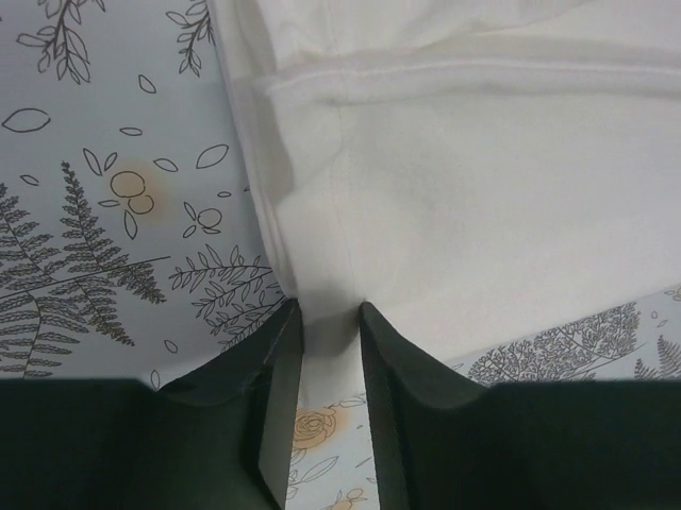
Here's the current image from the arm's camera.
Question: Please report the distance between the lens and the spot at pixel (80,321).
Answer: ~129 mm

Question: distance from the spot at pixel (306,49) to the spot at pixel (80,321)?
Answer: ~106 mm

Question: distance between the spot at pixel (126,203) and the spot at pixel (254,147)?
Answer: ~40 mm

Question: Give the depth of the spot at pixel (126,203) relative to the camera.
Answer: ~118 mm

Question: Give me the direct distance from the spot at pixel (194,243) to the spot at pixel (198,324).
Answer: ~30 mm

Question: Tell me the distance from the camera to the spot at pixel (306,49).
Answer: ~113 mm

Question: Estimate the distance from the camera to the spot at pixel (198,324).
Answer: ~142 mm

